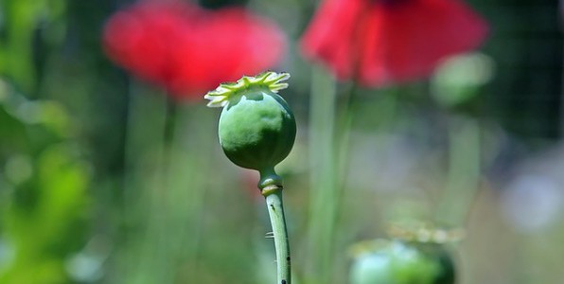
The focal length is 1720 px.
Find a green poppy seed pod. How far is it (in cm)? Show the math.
Location: (255, 121)
Edges: (245, 76), (266, 173)
Apparent size = √((266 − 245)² + (173 − 76)²) = 99 px
Real size ≈ 4.3 cm
Depth = focal length × real size ÷ apparent size = 1720 × 4.3 ÷ 99 = 74.7 cm
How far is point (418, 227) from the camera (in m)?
0.902
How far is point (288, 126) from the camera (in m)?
0.743
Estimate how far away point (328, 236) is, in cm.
104.2
